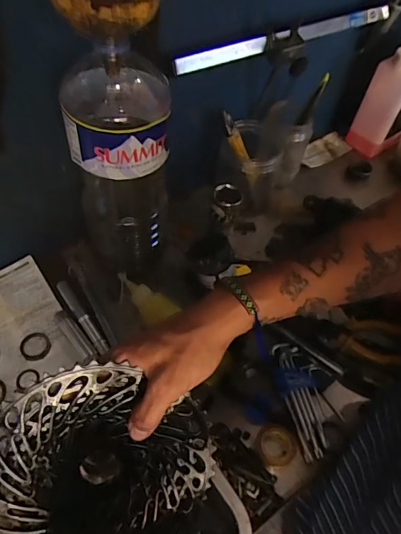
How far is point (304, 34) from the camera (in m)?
0.536
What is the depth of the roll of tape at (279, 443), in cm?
43.8
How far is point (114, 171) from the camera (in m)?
0.429
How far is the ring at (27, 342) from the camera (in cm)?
50.0
